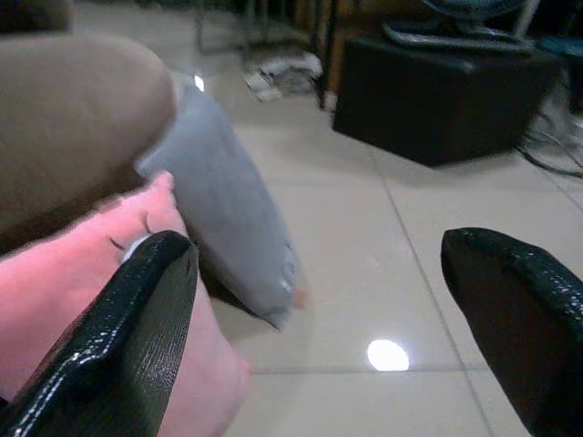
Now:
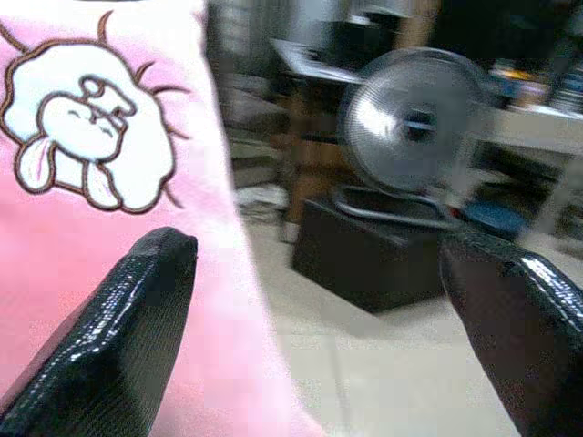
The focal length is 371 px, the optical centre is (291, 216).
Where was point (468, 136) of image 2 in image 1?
out of view
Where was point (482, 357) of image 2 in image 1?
on the gripper
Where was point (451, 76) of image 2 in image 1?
out of view
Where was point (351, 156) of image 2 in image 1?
out of view
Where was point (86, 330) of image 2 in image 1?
on the gripper
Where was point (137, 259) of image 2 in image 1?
on the gripper
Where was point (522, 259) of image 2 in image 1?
on the gripper
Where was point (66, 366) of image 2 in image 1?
on the gripper
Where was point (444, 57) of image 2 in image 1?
out of view
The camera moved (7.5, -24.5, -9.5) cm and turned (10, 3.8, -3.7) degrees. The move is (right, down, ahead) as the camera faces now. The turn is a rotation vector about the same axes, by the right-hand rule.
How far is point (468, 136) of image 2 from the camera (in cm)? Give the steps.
Same point in image 1: out of view, so can't triangulate
Depth ~ 108.6 cm
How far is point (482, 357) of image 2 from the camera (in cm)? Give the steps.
Same point in image 1: it moves with the camera, so can't triangulate
Depth ~ 9.1 cm
